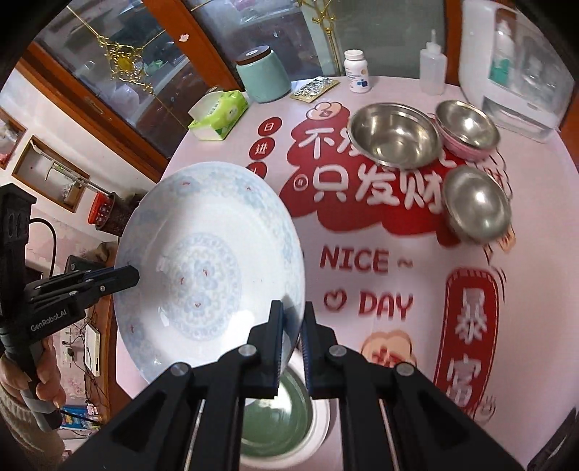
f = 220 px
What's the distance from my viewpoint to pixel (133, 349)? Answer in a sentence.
It's about 0.138 m away.
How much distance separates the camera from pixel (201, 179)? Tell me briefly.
0.153 m from the camera.
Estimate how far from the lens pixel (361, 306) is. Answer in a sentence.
The depth is 0.265 m.
